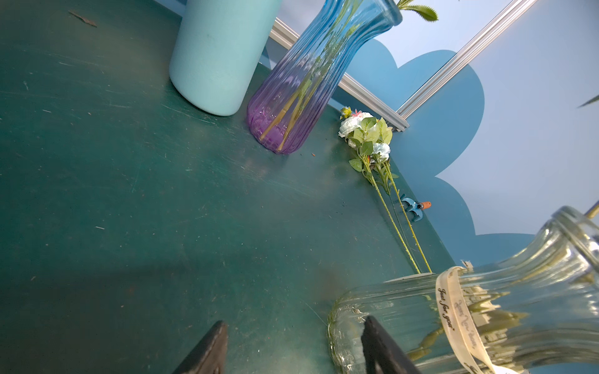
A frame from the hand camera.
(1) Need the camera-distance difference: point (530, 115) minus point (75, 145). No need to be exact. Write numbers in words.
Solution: Fourteen inches.
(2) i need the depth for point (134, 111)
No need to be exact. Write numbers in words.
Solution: Nine inches.
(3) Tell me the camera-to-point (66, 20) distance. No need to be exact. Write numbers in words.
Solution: Nine inches.
